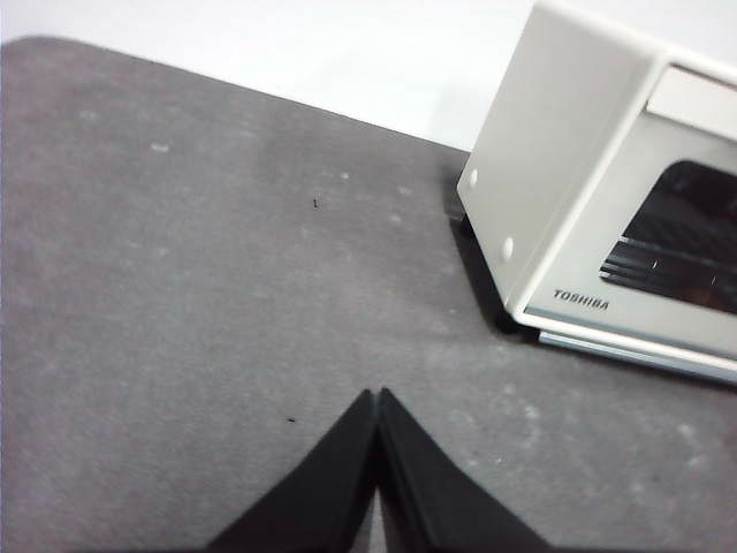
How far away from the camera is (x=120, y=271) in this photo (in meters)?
0.316

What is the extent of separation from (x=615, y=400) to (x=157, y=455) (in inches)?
11.51

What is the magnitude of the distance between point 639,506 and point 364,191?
0.351 meters

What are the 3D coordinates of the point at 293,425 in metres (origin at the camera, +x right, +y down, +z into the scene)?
(-0.042, 0.074, 0.261)

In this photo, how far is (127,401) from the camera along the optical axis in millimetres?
244

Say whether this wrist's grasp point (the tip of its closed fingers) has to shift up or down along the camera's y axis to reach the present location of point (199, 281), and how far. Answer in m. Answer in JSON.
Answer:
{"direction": "up", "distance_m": 0.027}

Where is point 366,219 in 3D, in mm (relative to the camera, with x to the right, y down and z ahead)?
(-10, -52, 474)

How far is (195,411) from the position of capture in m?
0.250

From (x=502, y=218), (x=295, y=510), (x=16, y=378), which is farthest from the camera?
(x=502, y=218)

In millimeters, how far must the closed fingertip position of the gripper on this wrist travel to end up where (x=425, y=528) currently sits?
55

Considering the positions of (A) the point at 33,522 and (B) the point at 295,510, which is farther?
(A) the point at 33,522

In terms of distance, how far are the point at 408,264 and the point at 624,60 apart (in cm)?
20.9

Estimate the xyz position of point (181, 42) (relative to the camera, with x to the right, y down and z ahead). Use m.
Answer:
(-0.238, -0.286, 0.639)

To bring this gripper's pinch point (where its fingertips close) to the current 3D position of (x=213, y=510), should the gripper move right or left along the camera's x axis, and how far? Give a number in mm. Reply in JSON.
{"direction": "left", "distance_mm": 68}

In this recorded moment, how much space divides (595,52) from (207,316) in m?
0.280

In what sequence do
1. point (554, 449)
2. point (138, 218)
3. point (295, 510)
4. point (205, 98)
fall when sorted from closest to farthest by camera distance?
point (295, 510), point (554, 449), point (138, 218), point (205, 98)

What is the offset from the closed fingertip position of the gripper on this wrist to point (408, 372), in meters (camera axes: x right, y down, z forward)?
(0.018, 0.029, 0.196)

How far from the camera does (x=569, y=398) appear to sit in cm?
34.9

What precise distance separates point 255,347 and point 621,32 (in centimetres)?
27.6

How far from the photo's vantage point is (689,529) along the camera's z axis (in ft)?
0.938

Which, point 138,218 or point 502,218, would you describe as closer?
point 138,218

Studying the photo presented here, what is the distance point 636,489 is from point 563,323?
0.109 meters

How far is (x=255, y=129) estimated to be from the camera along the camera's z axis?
56.7cm

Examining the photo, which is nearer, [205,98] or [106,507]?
[106,507]

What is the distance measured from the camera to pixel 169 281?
32.1 cm

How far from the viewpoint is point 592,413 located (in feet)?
1.123

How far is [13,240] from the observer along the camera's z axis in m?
0.309
